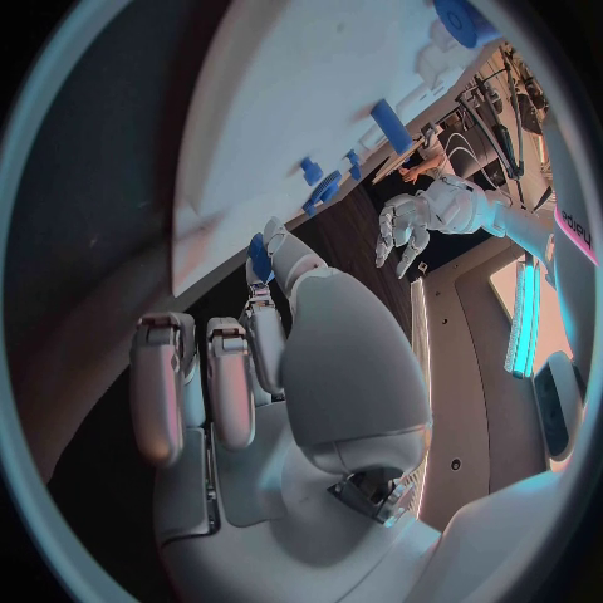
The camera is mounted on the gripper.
Say which is nearer to the lens: the spot at pixel [289, 161] or the spot at pixel [444, 259]. Answer in a sentence.
Comparing how far the spot at pixel [289, 161] and the spot at pixel [444, 259] are from the camera, the nearer is the spot at pixel [289, 161].
how far is it the spot at pixel [429, 279] to the spot at pixel [249, 147]
No need to be exact. Answer in a sentence.
The estimated distance from the spot at pixel [249, 147] to the spot at pixel [429, 279] is 309 centimetres.
The spot at pixel [249, 147] or the spot at pixel [445, 361]: which one is nearer the camera? Answer in a sentence.
Looking at the spot at pixel [249, 147] and the spot at pixel [445, 361], what sits nearer the lens is the spot at pixel [249, 147].
The spot at pixel [210, 245] further away than the spot at pixel [429, 279]?
No
